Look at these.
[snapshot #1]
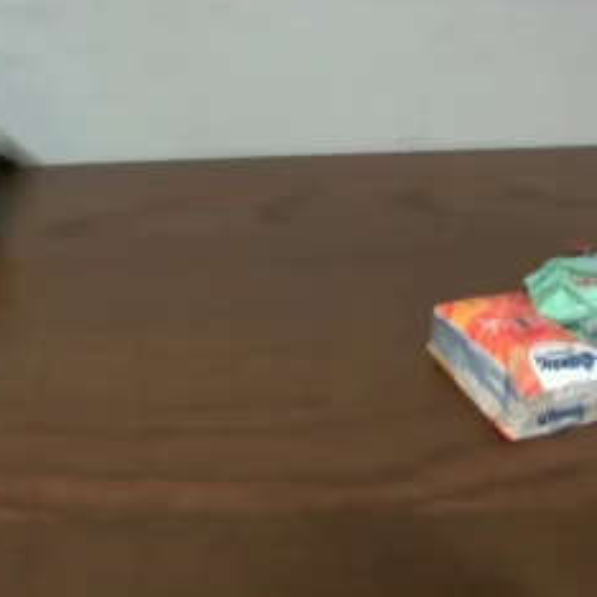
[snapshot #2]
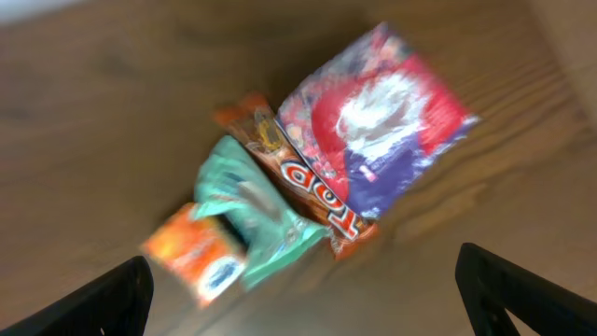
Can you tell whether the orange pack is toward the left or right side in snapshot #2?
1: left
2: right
1
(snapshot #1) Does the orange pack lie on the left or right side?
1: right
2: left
1
